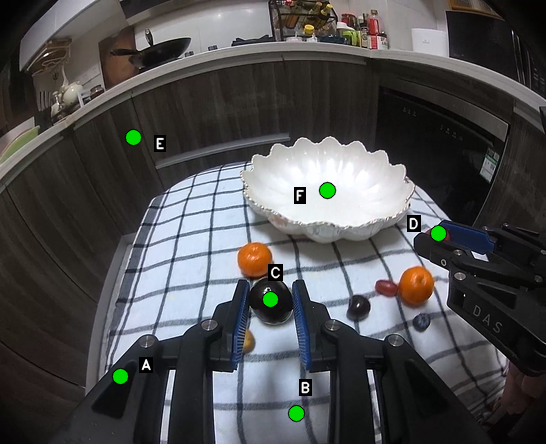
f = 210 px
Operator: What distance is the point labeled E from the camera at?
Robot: The camera is 650 millimetres from the point labeled E.
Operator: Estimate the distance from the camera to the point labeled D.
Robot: 128 millimetres, roughly.
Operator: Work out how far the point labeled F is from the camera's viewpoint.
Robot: It's roughly 376 millimetres from the lens.
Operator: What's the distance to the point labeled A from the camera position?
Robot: Looks like 41 millimetres.
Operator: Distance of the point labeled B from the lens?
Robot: 142 millimetres or so.
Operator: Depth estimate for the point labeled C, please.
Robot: 113 millimetres from the camera.
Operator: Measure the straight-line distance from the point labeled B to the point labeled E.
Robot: Just about 949 millimetres.
